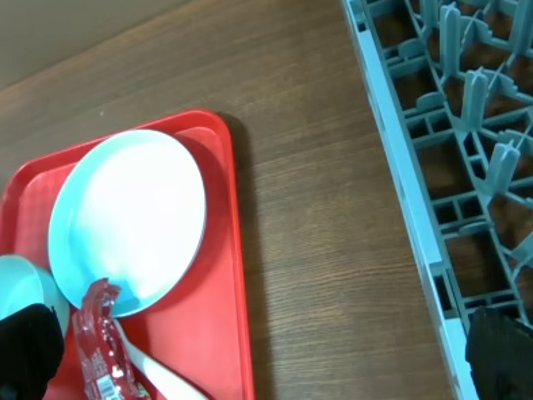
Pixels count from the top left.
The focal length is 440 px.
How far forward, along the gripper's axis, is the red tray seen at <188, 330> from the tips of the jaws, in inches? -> 8.5
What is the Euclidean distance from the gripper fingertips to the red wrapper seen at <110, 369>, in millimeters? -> 331
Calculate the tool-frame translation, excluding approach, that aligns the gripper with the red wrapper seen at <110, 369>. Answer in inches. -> left by 5.1 / down by 9.4
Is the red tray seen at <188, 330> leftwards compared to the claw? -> yep
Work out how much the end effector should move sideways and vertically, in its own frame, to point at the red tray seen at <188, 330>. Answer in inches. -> left by 2.5 / down by 8.6
